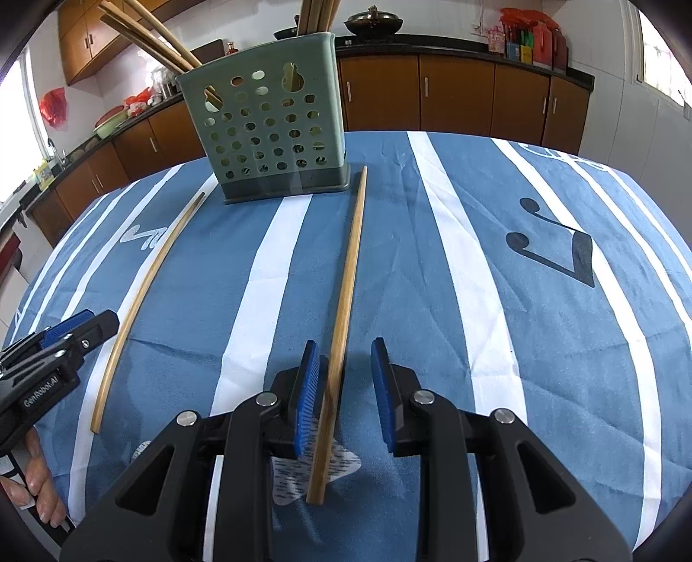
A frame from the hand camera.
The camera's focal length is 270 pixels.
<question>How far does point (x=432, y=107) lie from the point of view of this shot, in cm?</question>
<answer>111.4 cm</answer>
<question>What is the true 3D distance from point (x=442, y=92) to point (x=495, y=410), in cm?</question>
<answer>146.3 cm</answer>
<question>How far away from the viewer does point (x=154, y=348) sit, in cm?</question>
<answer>14.4 cm</answer>
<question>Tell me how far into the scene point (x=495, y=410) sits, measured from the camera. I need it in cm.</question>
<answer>6.7 cm</answer>
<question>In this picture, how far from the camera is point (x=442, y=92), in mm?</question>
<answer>1042 mm</answer>
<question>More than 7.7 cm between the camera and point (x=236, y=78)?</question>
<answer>yes</answer>
